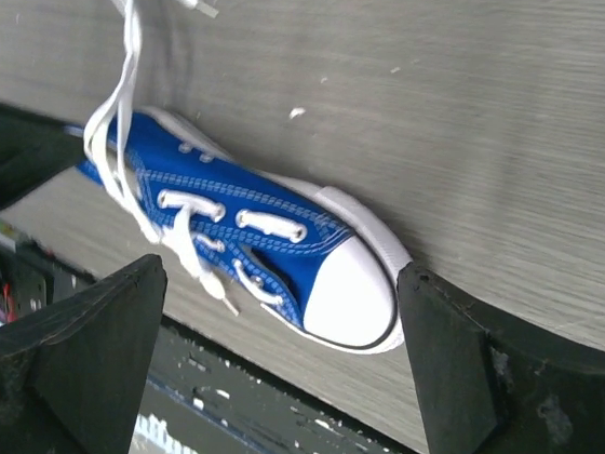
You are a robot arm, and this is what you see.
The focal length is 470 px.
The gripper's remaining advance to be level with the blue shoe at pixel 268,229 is 77 mm.
